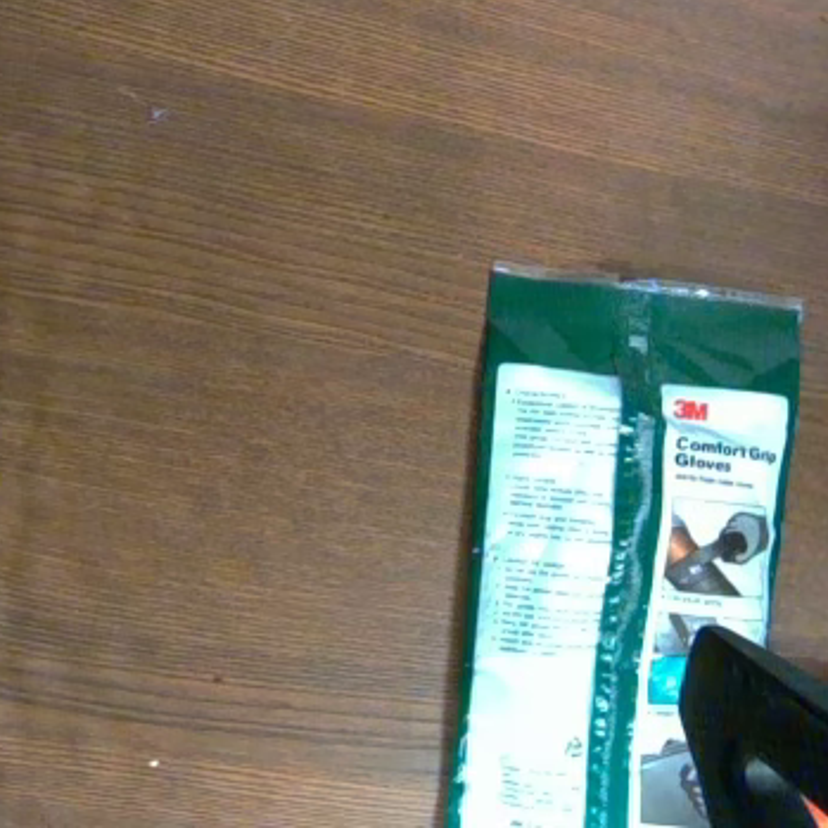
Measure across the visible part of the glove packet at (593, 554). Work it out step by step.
Real span ≈ 13.2 cm
Edge pixels: (471, 545), (776, 569)
Span in the image = √((776 - 471)² + (569 - 545)²) = 306 px
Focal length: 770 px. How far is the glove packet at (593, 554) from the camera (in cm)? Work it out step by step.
Depth = focal length · real span / span in the image = 770 · 13.2 / 306 = 33.2 cm
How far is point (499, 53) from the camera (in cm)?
33.9
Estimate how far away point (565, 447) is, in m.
0.317
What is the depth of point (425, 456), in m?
0.328
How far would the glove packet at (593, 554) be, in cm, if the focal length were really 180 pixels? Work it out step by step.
Depth = focal length · real span / span in the image = 180 · 13.2 / 306 = 7.8 cm
